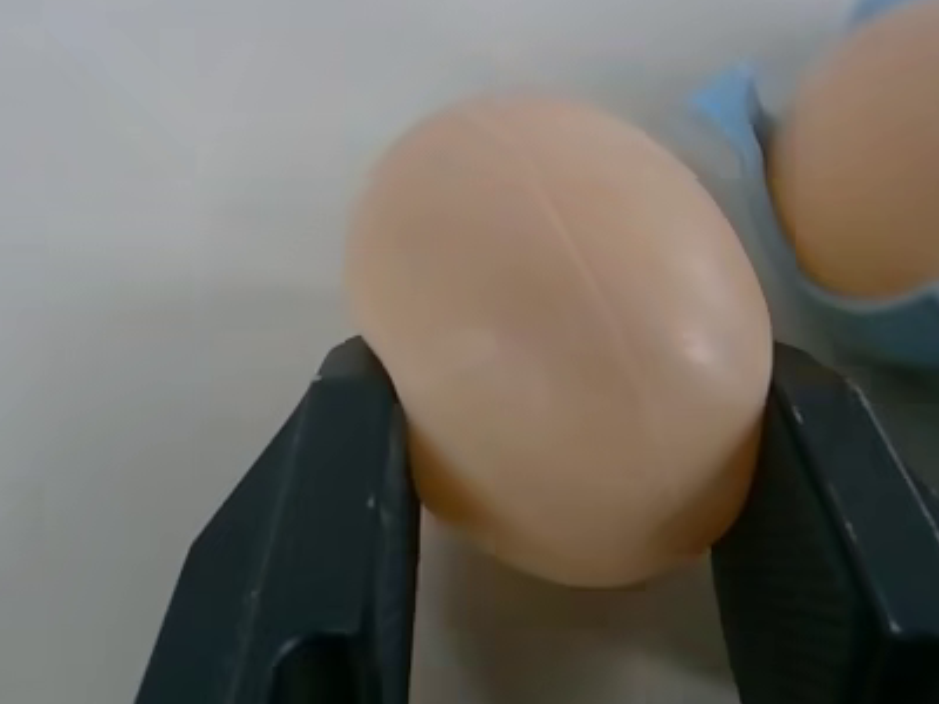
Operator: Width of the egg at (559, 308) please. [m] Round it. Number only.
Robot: 0.03
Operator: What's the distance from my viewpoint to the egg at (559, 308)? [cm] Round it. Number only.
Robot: 7
